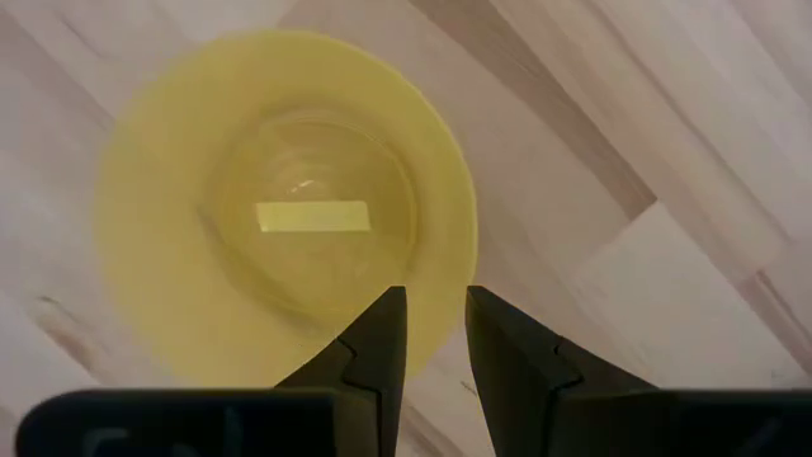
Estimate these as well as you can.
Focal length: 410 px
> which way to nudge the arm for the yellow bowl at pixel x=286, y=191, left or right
It's left for the yellow bowl.
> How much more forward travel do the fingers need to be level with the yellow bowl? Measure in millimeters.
Close to 69mm.
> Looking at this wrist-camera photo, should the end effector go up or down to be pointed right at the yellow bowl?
Go up to aim at the yellow bowl.
